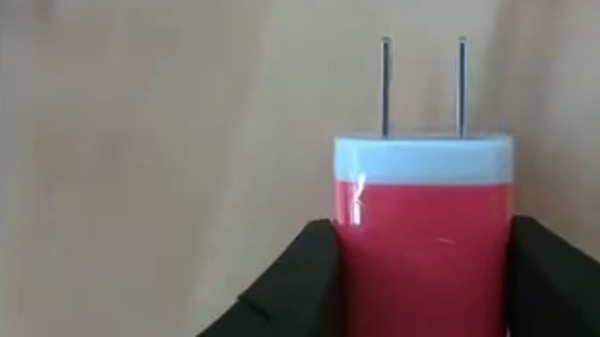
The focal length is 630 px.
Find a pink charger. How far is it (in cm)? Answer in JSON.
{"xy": [424, 184], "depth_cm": 9.0}
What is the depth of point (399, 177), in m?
0.090
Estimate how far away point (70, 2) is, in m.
0.120
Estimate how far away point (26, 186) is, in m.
0.122
